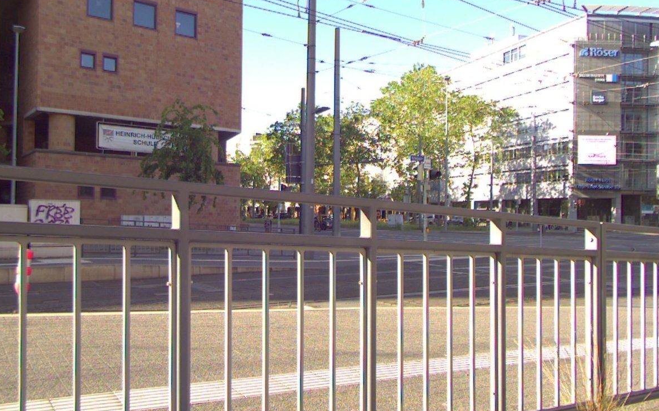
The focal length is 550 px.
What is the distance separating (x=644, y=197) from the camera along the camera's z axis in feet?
241

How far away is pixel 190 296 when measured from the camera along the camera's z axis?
8492mm

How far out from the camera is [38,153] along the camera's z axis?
26.3 metres

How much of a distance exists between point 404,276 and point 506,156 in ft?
235

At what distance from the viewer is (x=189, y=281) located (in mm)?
10360

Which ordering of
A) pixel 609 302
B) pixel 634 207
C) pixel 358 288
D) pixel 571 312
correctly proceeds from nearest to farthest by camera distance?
1. pixel 571 312
2. pixel 609 302
3. pixel 358 288
4. pixel 634 207

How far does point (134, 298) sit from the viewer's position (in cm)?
816

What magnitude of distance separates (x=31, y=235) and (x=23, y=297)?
5390 millimetres

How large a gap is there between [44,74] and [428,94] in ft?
160

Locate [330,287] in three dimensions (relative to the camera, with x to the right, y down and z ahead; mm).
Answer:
(-2, 1436, 10142)

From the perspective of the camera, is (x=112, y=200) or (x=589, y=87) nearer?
(x=112, y=200)

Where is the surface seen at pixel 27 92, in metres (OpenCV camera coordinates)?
(-15.82, -5.73, 27.30)

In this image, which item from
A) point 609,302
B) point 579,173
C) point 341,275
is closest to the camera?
point 609,302

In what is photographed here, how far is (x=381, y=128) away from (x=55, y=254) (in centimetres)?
5226

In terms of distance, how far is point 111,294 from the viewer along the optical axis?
28.2 feet

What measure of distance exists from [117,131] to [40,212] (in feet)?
58.7

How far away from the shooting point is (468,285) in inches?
437

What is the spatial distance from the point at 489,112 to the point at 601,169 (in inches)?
628

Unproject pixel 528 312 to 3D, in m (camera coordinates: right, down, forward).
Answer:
(2.23, 1.17, 6.63)

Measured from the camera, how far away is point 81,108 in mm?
27777

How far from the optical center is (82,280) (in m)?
10.1

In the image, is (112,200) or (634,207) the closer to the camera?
(112,200)

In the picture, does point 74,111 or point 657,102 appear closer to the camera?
point 74,111
